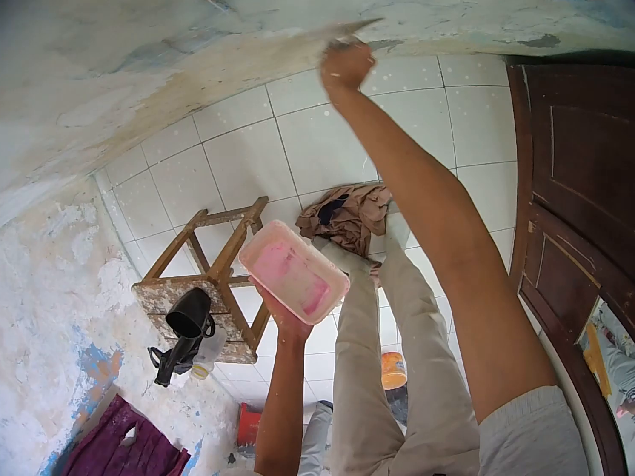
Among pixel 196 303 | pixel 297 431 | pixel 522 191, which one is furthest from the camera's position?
pixel 522 191

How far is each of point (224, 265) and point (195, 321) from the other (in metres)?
0.173

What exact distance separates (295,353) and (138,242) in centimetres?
115.5

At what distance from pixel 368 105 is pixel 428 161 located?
0.105m

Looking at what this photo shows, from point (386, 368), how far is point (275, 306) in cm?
108.5

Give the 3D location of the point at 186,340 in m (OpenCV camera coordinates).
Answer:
(-0.294, 0.229, 0.501)

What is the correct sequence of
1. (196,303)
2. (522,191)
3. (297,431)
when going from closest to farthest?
(297,431), (196,303), (522,191)

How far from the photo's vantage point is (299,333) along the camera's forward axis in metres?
0.458

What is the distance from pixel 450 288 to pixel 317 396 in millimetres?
1869

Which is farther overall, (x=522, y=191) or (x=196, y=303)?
(x=522, y=191)

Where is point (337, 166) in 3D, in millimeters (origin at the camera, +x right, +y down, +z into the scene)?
(69, -251, 898)

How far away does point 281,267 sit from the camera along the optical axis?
1.667 feet

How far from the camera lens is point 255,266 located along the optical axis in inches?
19.92

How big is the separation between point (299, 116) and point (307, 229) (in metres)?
0.421

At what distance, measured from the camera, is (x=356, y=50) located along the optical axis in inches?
11.67

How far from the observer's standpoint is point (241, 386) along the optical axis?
168.9 centimetres

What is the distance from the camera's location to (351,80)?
0.300 m

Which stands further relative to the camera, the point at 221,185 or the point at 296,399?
the point at 221,185

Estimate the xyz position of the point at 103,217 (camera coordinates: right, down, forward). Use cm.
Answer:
(-110.6, -11.2, 101.9)

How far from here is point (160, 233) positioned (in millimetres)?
1113

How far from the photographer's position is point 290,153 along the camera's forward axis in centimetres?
88.8

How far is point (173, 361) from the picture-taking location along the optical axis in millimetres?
459
